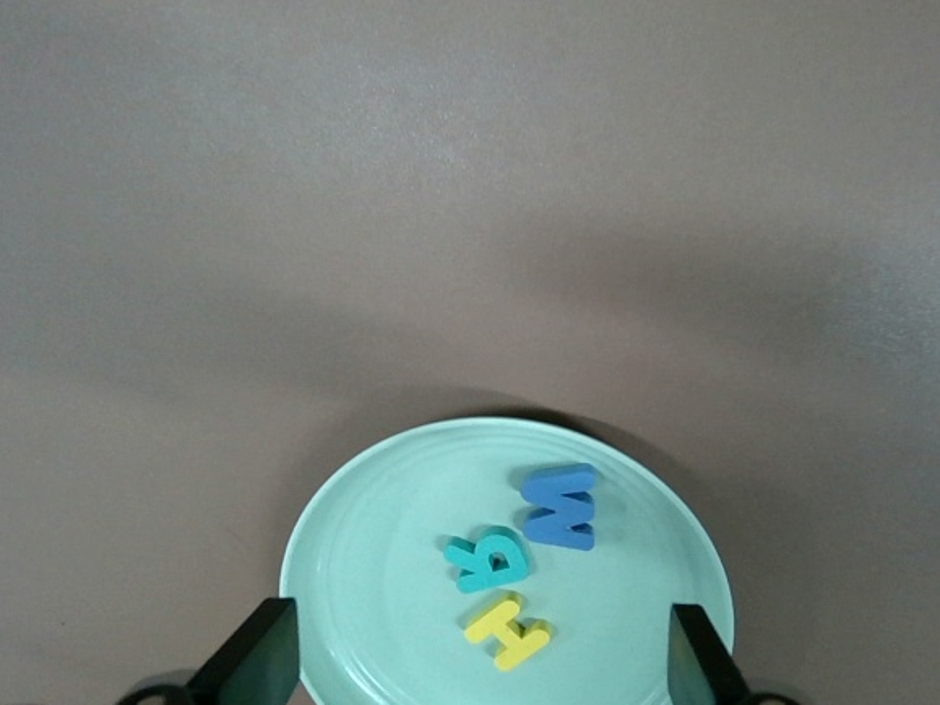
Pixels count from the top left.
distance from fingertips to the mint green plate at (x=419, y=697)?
0.180 m
